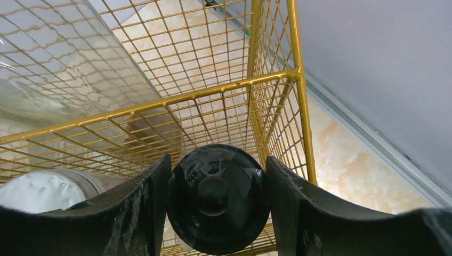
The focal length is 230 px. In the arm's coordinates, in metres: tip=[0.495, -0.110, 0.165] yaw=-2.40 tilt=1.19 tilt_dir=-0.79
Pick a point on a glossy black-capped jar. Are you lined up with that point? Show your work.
Glossy black-capped jar: at (217, 201)
Spot straight below the gripper: (220, 161)
Offset right in the picture ~ 0.003 m
Offset up in the picture ~ -0.025 m
Picture right, in the arm's axes = (cos(yaw), sin(yaw)) = (cos(-2.40), sin(-2.40)) = (-0.737, -0.675)
Picture up, in the arm's axes = (-sin(yaw), cos(yaw)) = (0.675, -0.737)
Move = offset right * picture right + offset up * picture up = 0.003 * (-0.737, -0.675) + (-0.025) * (0.675, -0.737) = (-0.019, 0.016) m
New position = tip + move = (0.495, -0.110) + (-0.019, 0.016) = (0.476, -0.094) m
Length of the move = sqrt((-0.019)**2 + 0.016**2) = 0.025 m
Lined up (within 0.02 m)? 0.025 >= 0.02, so no
